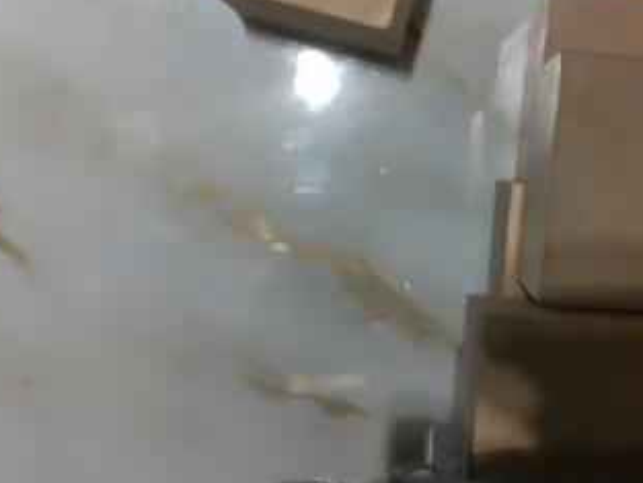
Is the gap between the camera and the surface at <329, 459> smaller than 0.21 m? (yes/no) No
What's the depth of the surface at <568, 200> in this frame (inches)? About 7.9 in
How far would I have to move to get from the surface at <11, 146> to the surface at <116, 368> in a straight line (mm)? About 84 mm
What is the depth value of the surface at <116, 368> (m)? About 0.335 m
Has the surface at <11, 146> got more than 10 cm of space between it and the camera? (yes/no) Yes
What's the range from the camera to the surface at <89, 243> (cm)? About 33.3 cm
